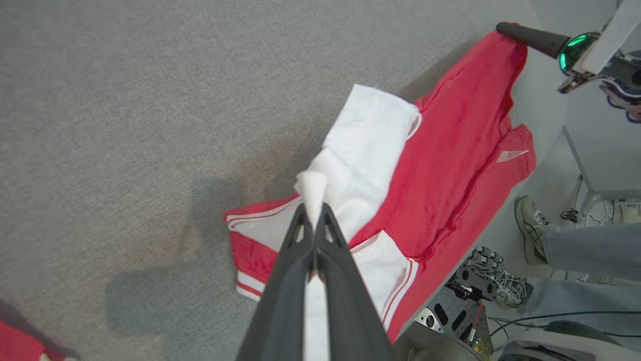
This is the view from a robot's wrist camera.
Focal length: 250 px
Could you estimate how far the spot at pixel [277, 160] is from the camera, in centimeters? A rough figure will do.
The camera sees the spot at pixel [277, 160] at a depth of 22 cm.

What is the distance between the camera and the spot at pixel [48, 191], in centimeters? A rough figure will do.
The camera is separated from the spot at pixel [48, 191] by 15 cm.

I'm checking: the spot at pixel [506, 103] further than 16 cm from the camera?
Yes.

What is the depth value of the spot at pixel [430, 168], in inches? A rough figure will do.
Along the camera's viewing axis, the spot at pixel [430, 168] is 11 in out.

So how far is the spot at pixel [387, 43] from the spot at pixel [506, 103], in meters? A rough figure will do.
Between the spot at pixel [387, 43] and the spot at pixel [506, 103], the distance is 0.19 m.

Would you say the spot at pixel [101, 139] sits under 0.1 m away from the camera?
No.

